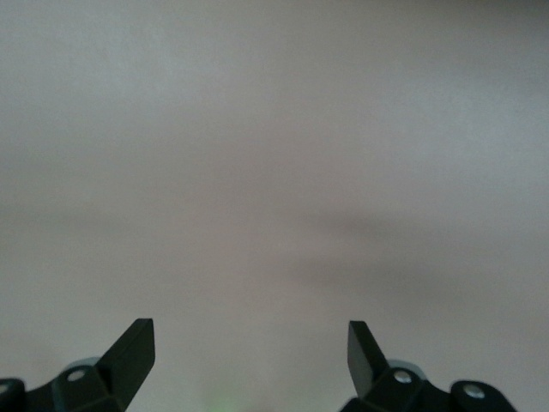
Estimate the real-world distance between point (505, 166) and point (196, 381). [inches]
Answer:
Close to 26.7 inches.
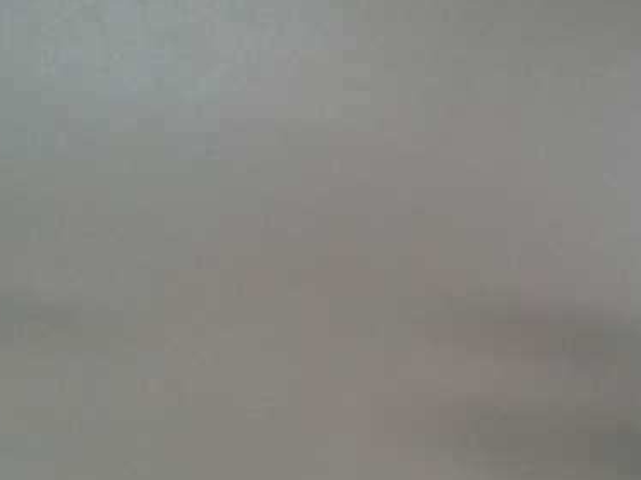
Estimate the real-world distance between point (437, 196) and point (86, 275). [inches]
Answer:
Close to 11.5 inches.
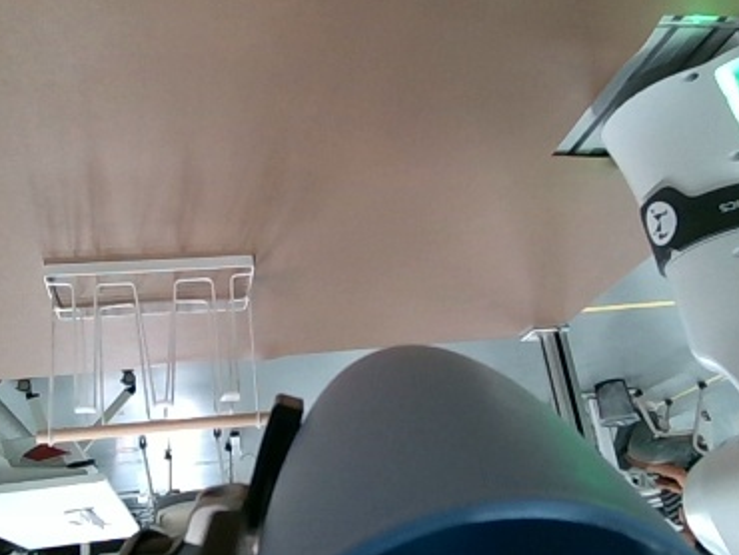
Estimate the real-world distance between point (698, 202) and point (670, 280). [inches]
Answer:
Close to 2.7 inches.
